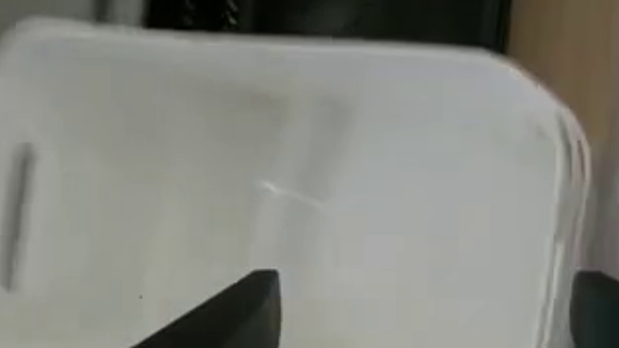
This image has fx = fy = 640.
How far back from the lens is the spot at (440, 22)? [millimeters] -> 335 mm or so.
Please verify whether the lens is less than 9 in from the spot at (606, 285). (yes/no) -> Yes
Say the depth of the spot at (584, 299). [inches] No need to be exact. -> The camera is 4 in from the spot at (584, 299).
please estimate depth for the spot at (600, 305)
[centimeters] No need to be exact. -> Maybe 9 cm.
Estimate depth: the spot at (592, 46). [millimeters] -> 294 mm, roughly.
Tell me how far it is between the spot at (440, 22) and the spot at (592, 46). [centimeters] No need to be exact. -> Best guess: 8 cm.
